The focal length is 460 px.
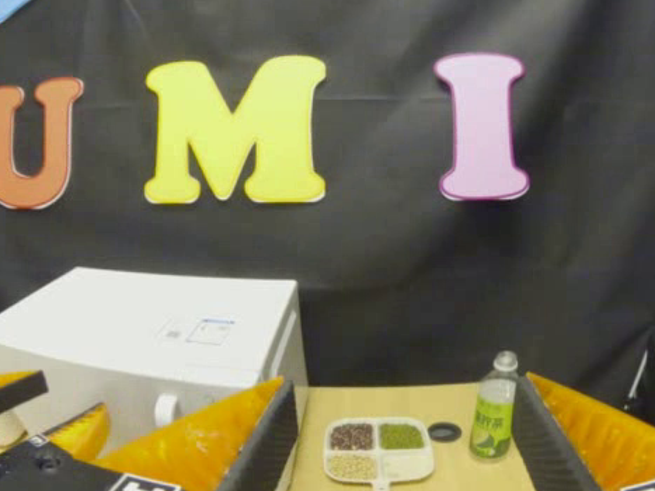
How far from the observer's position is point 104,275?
0.776 meters

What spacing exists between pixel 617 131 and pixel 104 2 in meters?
1.132

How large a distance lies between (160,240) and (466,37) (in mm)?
761

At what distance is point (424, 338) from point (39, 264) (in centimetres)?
90.4

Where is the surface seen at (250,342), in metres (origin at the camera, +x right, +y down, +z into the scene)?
(-0.096, 0.134, 0.531)

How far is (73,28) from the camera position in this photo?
2.507ft

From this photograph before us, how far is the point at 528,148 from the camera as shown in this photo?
2.553 ft

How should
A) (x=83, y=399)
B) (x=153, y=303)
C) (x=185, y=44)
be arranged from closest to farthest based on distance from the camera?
(x=83, y=399) → (x=153, y=303) → (x=185, y=44)

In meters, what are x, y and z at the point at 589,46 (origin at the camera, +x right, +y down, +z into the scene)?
(0.517, -0.450, 0.706)

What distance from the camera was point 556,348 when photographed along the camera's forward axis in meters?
0.892

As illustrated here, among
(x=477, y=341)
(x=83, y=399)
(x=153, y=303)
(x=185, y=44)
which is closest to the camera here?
(x=83, y=399)

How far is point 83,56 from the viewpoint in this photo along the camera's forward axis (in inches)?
30.81

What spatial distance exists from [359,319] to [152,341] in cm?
47.7

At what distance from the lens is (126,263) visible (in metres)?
0.900

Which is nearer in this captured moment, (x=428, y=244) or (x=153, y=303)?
(x=153, y=303)

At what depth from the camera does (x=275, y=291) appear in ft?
2.348

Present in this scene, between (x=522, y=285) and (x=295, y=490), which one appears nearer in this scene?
(x=295, y=490)

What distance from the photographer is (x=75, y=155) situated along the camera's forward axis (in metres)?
0.843

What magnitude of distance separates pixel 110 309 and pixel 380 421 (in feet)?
1.533

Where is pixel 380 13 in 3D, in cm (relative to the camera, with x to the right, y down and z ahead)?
(8.9, -50.1, 74.9)

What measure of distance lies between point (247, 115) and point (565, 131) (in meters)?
0.626

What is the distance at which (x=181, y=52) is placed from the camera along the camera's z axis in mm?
778
